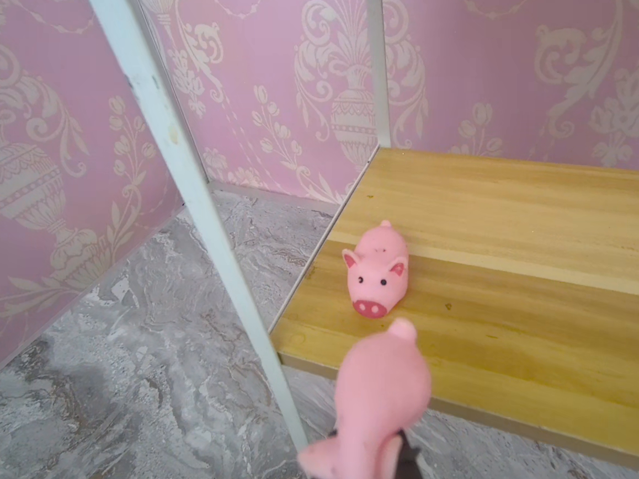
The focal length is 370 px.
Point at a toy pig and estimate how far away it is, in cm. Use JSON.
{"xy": [377, 267], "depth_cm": 18.2}
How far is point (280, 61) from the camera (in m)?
0.47
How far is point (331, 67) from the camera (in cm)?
44.7
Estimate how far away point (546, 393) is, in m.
0.16
